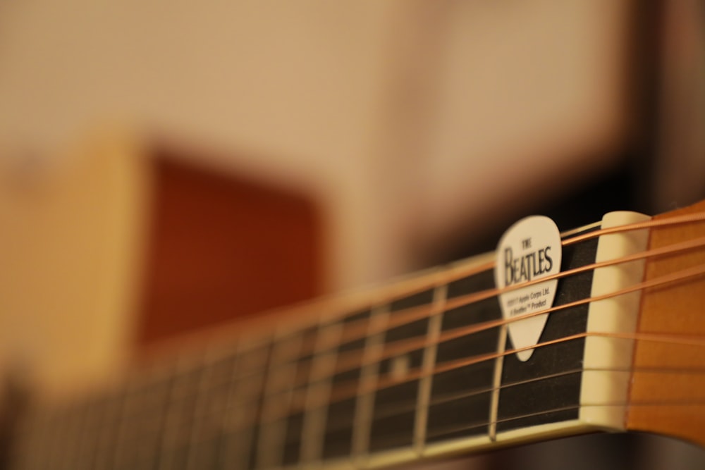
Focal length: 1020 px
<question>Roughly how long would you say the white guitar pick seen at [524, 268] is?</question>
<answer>1.1 in</answer>
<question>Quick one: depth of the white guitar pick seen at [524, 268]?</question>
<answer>8.1 in</answer>
